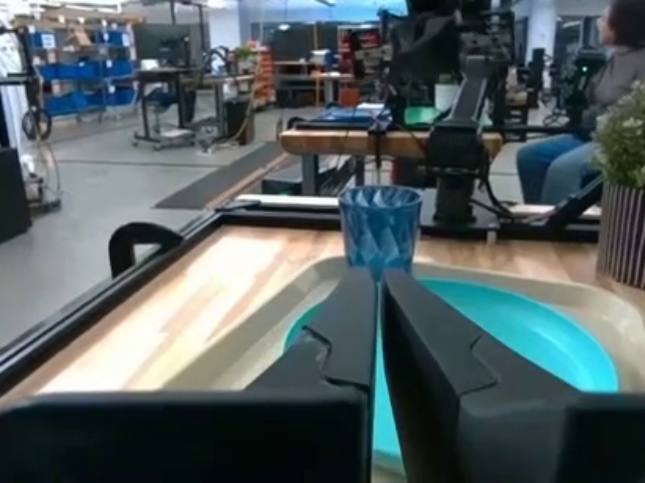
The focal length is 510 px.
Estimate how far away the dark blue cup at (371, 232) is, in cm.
53.0
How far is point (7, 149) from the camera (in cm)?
286.1
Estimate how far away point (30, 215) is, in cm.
302.7
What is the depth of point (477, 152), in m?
0.689
